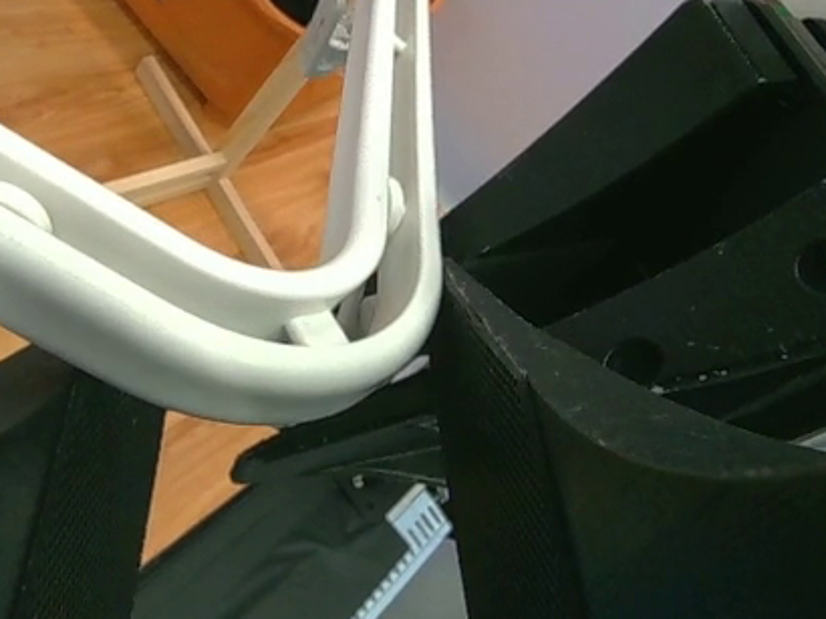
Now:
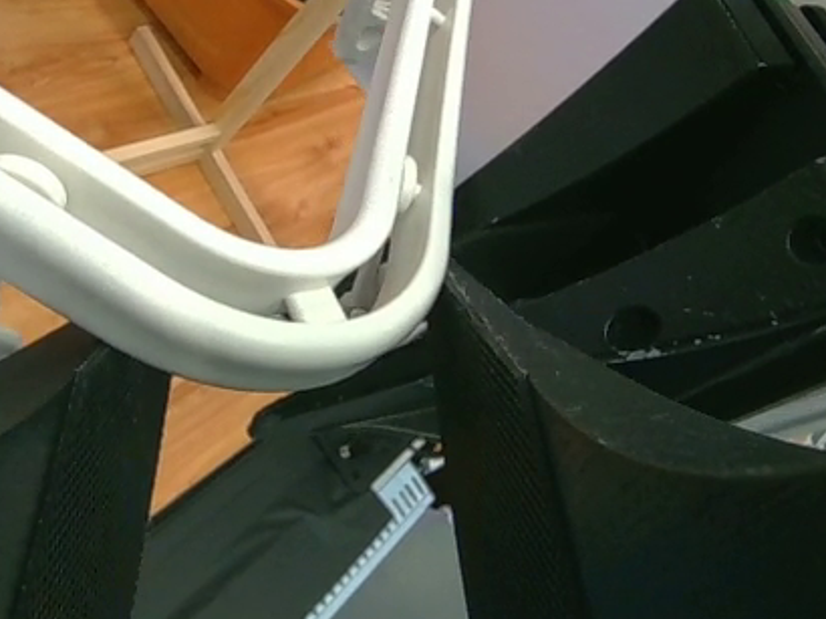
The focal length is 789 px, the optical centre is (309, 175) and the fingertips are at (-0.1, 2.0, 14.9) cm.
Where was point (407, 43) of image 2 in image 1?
[375, 69]
